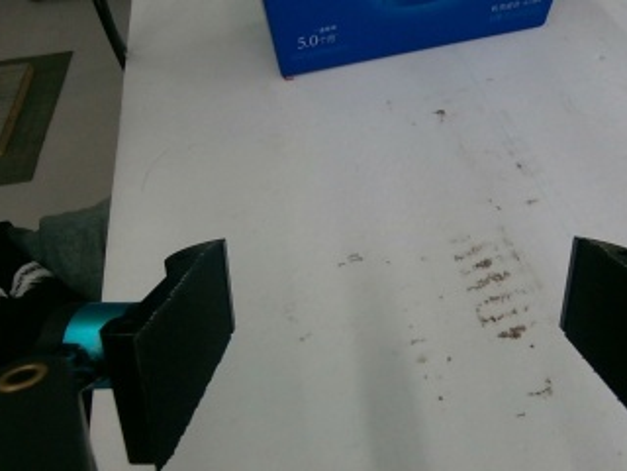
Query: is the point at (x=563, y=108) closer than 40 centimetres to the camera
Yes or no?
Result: yes
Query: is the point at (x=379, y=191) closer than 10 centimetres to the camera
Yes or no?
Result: no
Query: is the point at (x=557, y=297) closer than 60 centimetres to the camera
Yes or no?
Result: yes
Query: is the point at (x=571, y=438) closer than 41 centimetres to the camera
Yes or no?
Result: yes
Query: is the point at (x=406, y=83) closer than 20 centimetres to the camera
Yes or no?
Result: no
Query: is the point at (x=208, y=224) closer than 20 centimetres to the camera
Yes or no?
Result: no
